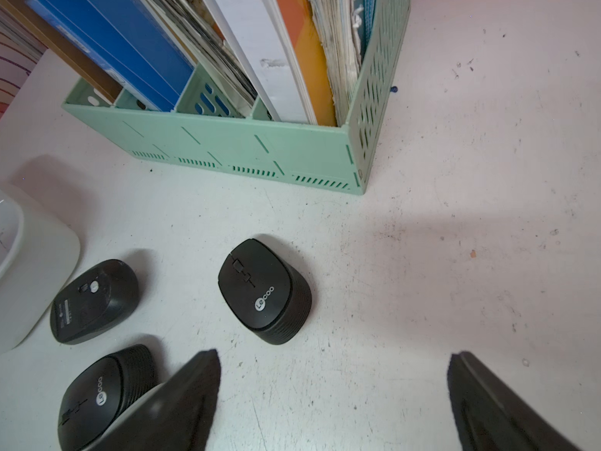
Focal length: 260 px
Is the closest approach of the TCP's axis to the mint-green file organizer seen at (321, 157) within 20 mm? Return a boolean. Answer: false
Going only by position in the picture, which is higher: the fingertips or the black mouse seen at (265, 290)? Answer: the black mouse seen at (265, 290)
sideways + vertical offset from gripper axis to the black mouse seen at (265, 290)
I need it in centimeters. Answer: 6.2 cm left and 5.5 cm down
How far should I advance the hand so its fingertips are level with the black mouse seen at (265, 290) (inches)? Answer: 4.1 in
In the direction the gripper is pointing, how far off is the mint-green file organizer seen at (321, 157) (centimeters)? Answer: 15.2 cm
